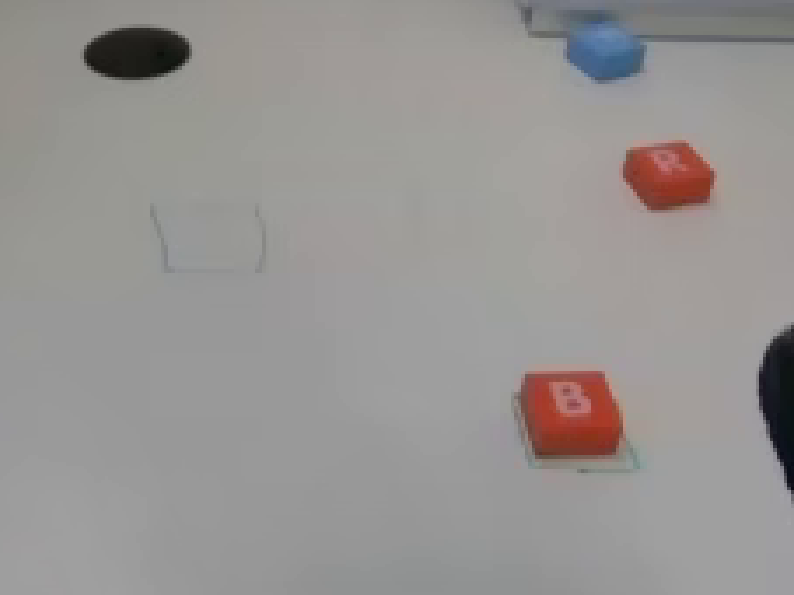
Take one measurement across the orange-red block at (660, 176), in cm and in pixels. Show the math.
Actual size ≈ 3.8 cm
Edge pixels: (624, 176), (711, 176)
Size in the image = 711 - 624 = 87 px
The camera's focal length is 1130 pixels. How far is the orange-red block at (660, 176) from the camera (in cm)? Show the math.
Distance from the camera = focal length × actual size / size in the image = 1130 × 3.8 / 87 = 49.4 cm
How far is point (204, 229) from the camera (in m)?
0.510
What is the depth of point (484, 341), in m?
0.456
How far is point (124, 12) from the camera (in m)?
0.658
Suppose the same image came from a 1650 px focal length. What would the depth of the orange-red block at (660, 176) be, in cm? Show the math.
Distance from the camera = focal length × actual size / size in the image = 1650 × 3.8 / 87 = 72.1 cm
